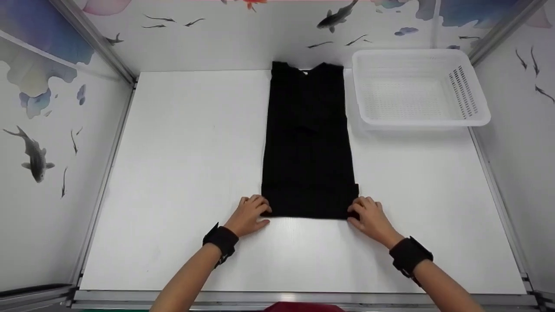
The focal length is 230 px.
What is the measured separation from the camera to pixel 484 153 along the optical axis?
741 millimetres

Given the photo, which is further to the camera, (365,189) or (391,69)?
(391,69)

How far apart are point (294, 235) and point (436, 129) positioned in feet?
1.83

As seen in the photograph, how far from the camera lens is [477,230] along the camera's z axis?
0.60 meters

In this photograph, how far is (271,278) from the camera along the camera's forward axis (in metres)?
0.57

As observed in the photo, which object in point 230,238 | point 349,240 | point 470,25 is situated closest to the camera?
point 230,238

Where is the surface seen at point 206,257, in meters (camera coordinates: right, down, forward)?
(-0.135, 0.206, 0.464)

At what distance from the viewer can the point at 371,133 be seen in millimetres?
729

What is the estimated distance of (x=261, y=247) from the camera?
59.6 cm

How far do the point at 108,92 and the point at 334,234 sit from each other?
0.85m

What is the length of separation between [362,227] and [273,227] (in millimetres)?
224

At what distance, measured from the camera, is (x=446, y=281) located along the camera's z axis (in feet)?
1.34

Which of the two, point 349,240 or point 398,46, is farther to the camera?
point 398,46

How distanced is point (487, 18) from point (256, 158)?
78.0 cm

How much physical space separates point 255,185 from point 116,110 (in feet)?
1.90

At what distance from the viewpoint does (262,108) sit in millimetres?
770

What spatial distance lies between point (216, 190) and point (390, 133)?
1.849 feet

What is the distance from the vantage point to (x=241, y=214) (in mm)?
571

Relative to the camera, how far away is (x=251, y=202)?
0.59 metres

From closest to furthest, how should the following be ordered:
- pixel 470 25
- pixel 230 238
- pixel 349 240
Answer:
pixel 230 238
pixel 349 240
pixel 470 25

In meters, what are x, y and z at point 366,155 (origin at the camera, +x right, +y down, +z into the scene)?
(0.284, 0.001, 0.699)

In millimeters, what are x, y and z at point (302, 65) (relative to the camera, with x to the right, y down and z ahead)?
(102, -320, 817)
